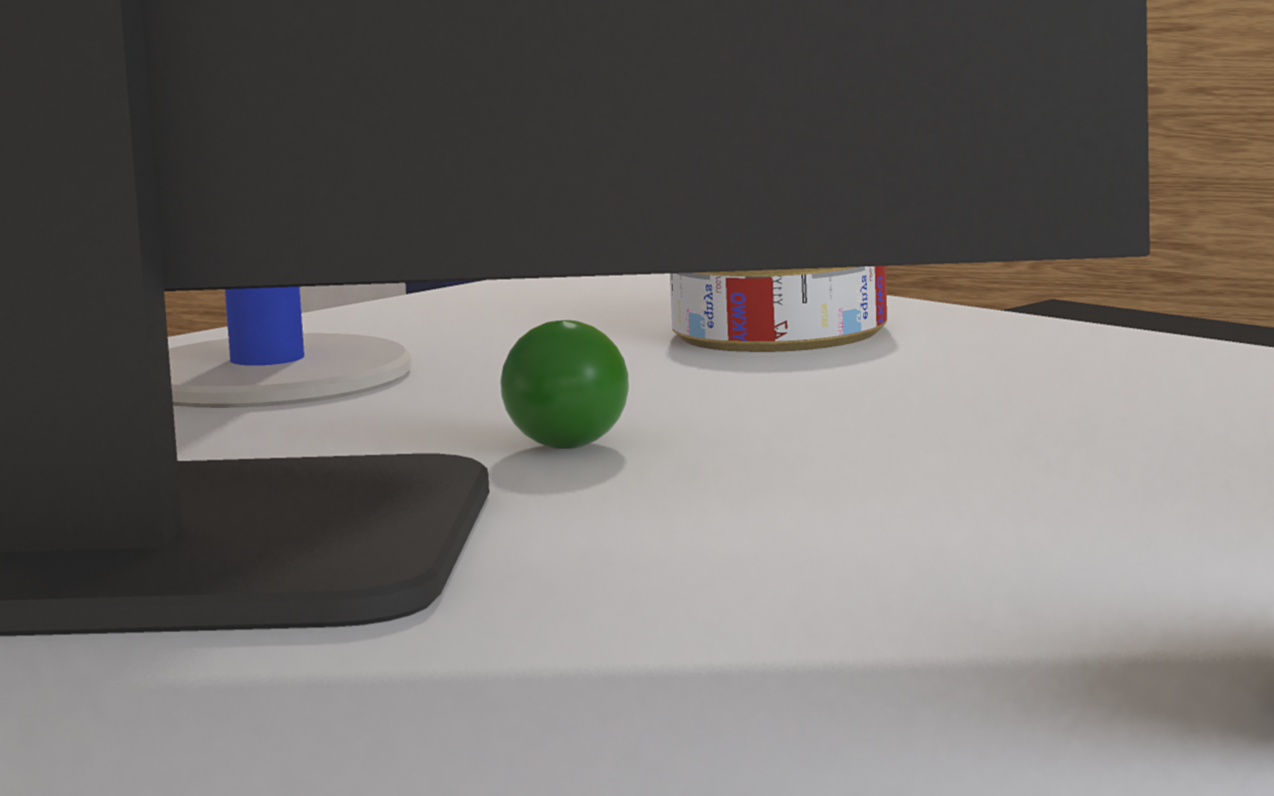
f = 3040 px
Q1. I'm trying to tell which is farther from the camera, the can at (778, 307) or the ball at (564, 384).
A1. The can, by depth.

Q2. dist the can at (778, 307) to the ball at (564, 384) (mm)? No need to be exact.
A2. They're about 186 millimetres apart.

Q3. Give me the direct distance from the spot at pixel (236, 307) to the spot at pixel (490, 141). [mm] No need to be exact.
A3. Straight line: 304 millimetres.

